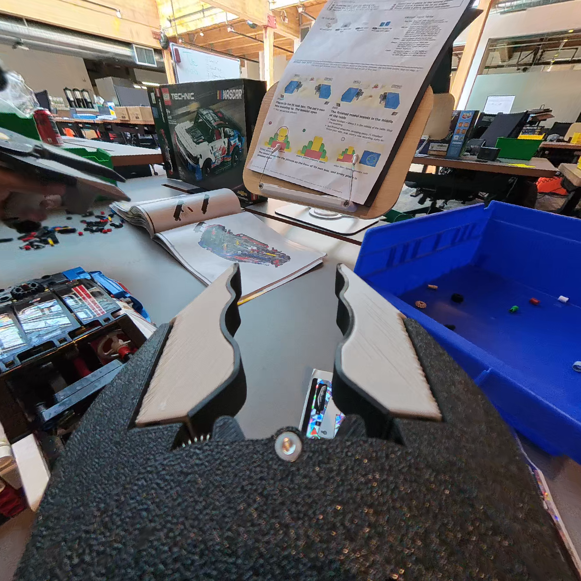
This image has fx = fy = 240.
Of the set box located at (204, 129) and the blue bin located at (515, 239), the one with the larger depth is the set box.
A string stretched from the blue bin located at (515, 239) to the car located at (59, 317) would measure 0.533 metres.
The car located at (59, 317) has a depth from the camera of 0.167 metres.
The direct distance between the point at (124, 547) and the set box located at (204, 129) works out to 0.817 metres.
